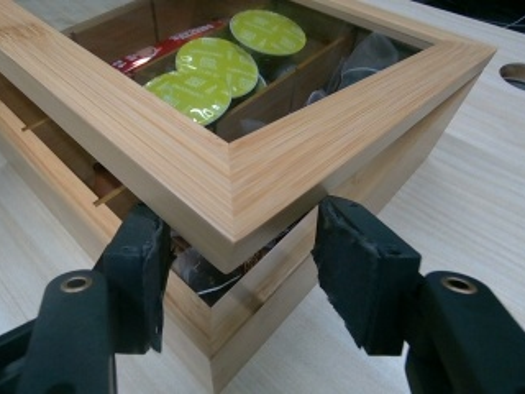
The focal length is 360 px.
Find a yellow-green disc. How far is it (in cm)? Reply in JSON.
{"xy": [264, 30], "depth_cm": 24.2}
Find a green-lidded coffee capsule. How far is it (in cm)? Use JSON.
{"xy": [194, 92], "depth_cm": 19.0}
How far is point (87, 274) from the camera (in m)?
0.07
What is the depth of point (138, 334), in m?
0.07
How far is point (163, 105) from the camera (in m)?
0.11
